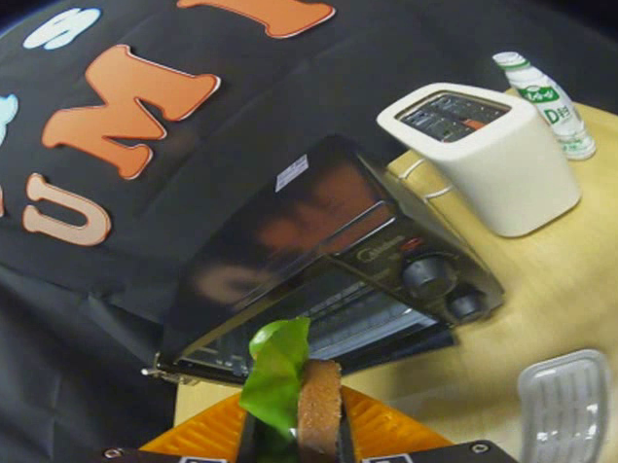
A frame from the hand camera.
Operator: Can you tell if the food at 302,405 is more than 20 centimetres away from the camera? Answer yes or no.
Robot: No
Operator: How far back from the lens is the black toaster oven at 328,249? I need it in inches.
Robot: 7.3
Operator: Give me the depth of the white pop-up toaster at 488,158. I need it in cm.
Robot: 21.5
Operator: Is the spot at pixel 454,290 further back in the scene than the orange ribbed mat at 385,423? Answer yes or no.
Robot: Yes
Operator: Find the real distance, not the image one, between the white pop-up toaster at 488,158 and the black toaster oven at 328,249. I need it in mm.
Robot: 154
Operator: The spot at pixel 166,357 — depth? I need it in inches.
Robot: 11.0
